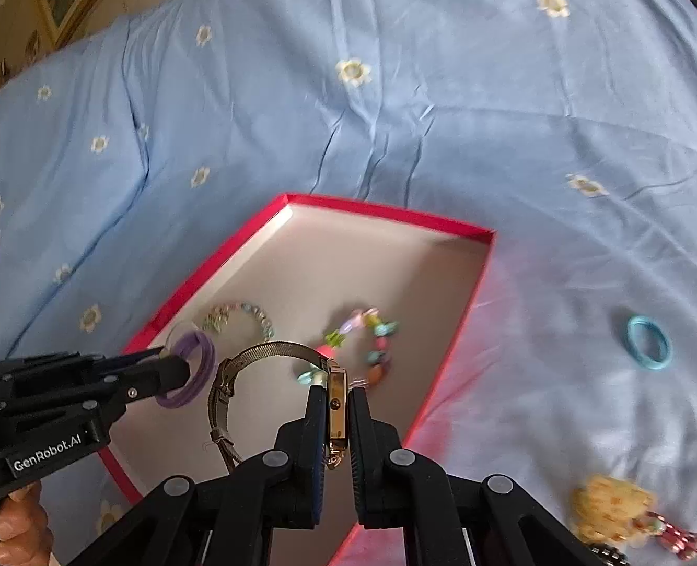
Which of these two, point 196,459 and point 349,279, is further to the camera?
point 349,279

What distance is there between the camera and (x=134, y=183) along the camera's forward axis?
58.4cm

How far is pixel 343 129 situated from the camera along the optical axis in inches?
16.15

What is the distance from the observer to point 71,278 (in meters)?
0.451

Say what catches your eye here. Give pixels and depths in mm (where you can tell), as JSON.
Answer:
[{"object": "pastel bead bracelet", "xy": [243, 317]}, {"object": "wristwatch", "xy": [336, 403], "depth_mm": 109}, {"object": "chunky coloured bead bracelet", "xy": [363, 343]}, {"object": "blue hair tie", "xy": [648, 343]}, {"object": "red-rimmed box", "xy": [382, 211], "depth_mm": 270}, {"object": "yellow clip", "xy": [612, 508]}]

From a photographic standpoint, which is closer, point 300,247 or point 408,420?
point 408,420

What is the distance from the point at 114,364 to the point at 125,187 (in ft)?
2.045

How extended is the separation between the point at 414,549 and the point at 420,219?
23.7 centimetres

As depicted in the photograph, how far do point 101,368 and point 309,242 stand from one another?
203 mm

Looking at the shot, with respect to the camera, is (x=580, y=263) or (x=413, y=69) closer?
(x=580, y=263)

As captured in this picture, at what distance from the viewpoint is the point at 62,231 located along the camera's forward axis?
0.454 m

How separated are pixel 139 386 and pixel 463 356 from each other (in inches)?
7.19

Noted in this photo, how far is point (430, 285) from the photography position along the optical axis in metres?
0.227

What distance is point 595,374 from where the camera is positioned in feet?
0.479

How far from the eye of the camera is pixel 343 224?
11.57 inches

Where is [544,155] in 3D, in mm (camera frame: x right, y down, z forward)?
(226, -151, 300)

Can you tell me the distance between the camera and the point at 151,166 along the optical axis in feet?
1.989

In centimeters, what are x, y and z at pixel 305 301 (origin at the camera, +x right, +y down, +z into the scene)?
(-3.2, 1.4, 24.2)
